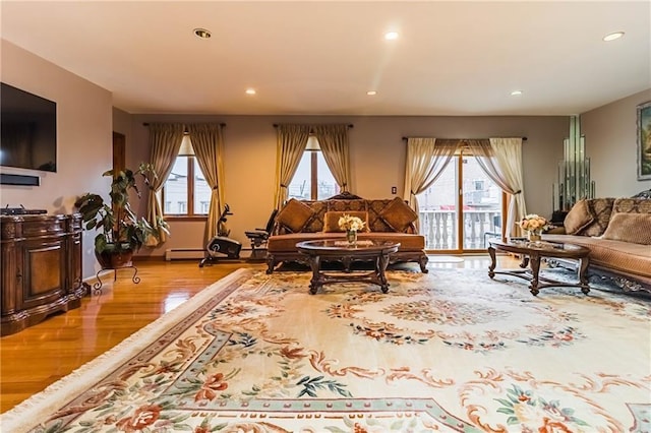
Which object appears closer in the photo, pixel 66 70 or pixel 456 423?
pixel 456 423

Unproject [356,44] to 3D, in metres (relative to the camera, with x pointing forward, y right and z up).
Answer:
(3.46, 0.31, 1.72)

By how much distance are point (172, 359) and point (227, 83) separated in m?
3.66

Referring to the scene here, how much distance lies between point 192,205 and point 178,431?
537cm

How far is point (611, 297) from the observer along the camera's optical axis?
352 cm

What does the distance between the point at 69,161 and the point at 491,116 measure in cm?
682

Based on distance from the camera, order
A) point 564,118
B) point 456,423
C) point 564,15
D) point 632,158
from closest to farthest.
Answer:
1. point 456,423
2. point 564,15
3. point 632,158
4. point 564,118

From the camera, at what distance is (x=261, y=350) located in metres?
2.30

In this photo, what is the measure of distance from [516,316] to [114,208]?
18.2ft

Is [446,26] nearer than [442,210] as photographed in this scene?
Yes

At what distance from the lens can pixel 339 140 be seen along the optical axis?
20.8 feet

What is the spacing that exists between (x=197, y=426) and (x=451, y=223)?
6152 millimetres

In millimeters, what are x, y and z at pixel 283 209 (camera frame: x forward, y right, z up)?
(5469, -665, 104)

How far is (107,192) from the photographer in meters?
5.01

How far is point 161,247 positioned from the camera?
633cm

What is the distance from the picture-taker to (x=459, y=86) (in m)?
4.84

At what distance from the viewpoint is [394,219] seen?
5449 millimetres

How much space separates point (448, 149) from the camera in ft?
21.5

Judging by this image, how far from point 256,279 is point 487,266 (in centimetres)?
346

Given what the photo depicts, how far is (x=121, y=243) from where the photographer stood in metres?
4.36

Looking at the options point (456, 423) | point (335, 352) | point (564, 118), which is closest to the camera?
point (456, 423)

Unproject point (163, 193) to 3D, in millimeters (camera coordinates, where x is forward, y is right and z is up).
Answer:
(6371, -2976, 420)

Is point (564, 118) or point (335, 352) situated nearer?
point (335, 352)
